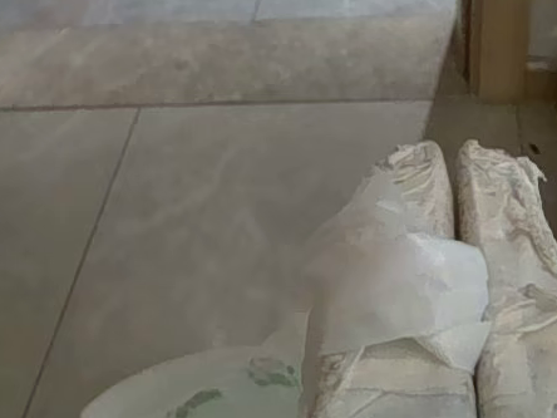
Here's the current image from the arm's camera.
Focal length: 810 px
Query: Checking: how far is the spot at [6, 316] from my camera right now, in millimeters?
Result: Close to 1089 mm.
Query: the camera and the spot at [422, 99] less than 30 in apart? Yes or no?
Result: no
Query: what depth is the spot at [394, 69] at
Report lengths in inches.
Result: Looks like 53.3 in.
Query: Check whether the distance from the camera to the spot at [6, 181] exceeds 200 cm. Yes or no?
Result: no
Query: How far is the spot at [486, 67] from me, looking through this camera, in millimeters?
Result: Looks like 1220 mm.
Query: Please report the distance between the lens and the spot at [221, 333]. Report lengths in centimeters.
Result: Approximately 101.9 cm.
